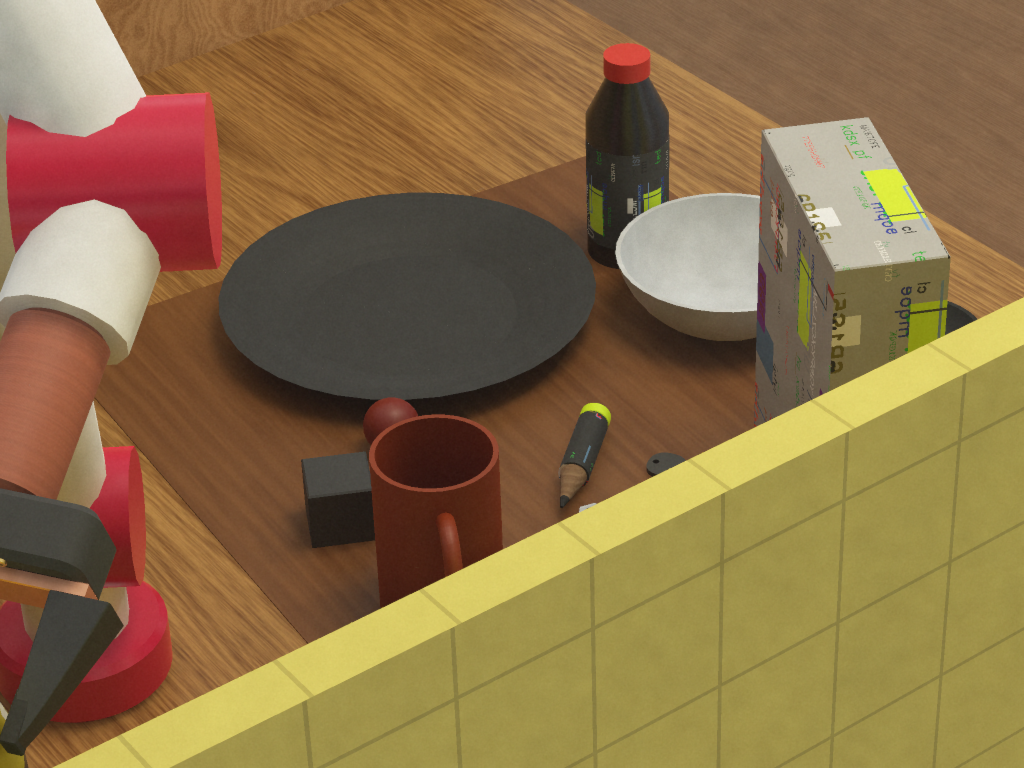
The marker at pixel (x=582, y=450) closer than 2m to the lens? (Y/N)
Y

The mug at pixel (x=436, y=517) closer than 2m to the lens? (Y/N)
Y

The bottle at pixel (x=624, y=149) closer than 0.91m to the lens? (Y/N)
N

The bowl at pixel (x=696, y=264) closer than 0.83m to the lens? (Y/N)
N

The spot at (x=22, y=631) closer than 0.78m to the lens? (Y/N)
N

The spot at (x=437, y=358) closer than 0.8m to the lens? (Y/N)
N

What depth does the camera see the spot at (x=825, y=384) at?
1.45m

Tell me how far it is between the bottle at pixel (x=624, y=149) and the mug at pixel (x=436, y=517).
0.39m

